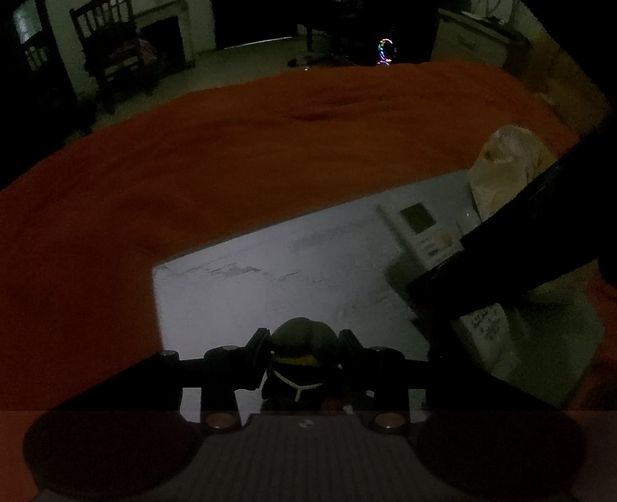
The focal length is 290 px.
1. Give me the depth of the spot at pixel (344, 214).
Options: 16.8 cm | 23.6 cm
23.6 cm
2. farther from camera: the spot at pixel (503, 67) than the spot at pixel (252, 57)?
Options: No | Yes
No
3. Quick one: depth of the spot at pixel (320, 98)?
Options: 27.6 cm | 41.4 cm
41.4 cm
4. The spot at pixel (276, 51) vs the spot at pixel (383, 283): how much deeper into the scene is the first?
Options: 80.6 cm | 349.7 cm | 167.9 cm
167.9 cm
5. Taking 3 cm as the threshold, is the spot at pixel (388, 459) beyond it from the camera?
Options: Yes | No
Yes
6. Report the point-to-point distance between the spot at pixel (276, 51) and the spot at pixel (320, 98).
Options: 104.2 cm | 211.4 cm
211.4 cm
